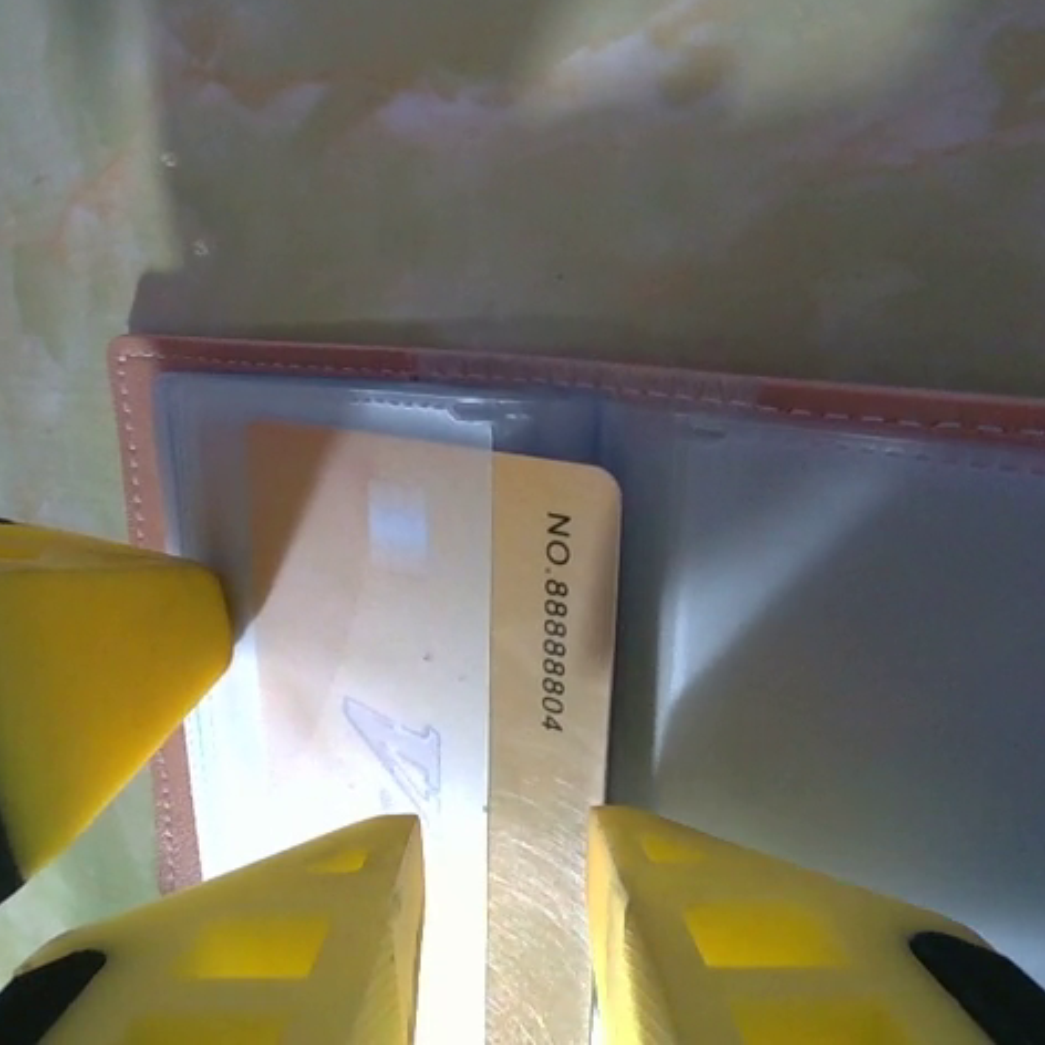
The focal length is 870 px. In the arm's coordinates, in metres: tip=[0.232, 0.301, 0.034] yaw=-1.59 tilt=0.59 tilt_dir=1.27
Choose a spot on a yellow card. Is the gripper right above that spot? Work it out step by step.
Yellow card: pixel (550, 625)
Spot straight below the gripper: (565, 790)
Gap right in the image ≈ -0.001 m
Gap up in the image ≈ 0.022 m
Image right, in the arm's axes = (cos(yaw), sin(yaw)) = (cos(-1.59), sin(-1.59)) = (-0.019, -1.000)
Image up, in the arm's axes = (-sin(yaw), cos(yaw)) = (1.000, -0.019)
Move = gap right × image right + gap up × image up = -0.001 × (-0.019, -1.000) + 0.022 × (1.000, -0.019) = (0.022, 0.001) m
Target = tip + move = (0.232, 0.301) + (0.022, 0.001) = (0.254, 0.302) m
Distance to move = √(0.022² + 0.001²) = 0.022 m
Lined up (within 0.02 m)? 0.022 ≥ 0.02, so no
